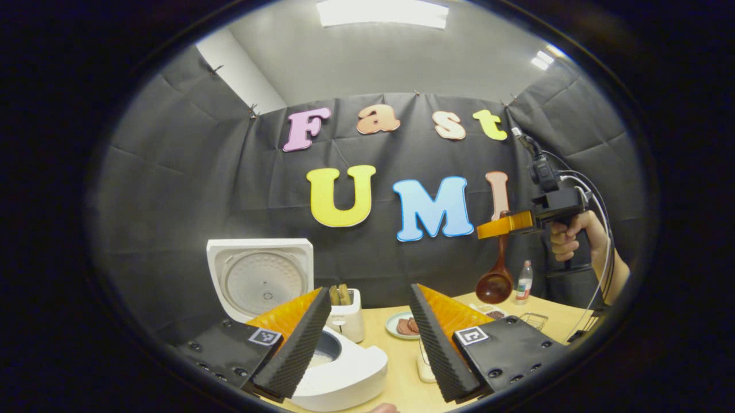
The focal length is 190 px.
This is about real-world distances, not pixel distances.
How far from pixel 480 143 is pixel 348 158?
759mm

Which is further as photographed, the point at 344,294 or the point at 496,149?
the point at 496,149

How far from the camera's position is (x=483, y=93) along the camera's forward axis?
1.62 metres

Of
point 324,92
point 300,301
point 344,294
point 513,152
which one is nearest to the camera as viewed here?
point 300,301

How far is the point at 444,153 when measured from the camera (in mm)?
865

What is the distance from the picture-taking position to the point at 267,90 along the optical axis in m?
1.62

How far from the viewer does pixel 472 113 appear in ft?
2.86

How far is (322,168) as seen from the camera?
2.960 ft

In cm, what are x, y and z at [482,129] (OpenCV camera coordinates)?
(67.5, -54.2, 84.1)

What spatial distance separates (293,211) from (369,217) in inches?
15.00

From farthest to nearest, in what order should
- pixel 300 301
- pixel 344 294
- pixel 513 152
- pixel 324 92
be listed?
pixel 324 92
pixel 513 152
pixel 344 294
pixel 300 301

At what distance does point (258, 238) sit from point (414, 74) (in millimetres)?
2522

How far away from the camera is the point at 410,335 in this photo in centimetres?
50.7

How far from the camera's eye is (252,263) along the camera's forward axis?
0.32m

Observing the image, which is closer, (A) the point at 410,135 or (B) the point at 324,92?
(A) the point at 410,135

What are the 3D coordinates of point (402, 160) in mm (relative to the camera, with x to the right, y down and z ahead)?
(172, -283, 877)

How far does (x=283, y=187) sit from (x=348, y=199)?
366 mm

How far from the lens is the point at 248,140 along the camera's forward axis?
94.8 cm

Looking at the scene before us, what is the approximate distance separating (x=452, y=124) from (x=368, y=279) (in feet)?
3.51

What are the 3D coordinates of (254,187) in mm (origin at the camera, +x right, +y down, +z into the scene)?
(-649, -143, 889)

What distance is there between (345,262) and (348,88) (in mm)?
2451

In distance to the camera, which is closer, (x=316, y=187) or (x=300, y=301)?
(x=300, y=301)

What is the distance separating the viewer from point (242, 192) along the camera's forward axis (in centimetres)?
88.1
